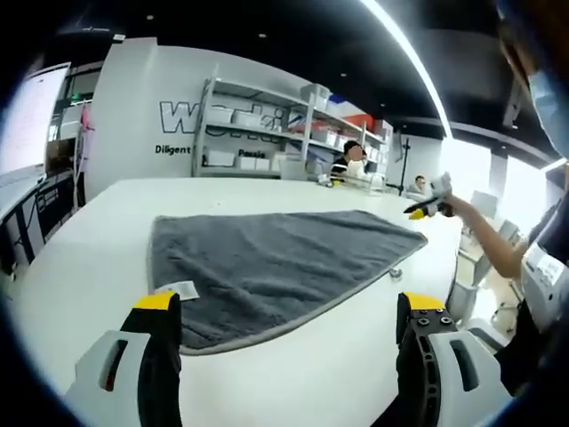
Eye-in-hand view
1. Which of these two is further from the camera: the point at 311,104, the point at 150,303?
The point at 311,104
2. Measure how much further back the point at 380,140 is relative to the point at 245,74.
Approx. 1.83 m
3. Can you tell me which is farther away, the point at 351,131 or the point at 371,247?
The point at 351,131
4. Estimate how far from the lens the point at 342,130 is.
Approx. 3.94 m
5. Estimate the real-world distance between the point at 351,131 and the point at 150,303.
Approx. 4.49 m
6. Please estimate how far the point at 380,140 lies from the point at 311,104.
Approx. 2.68 m
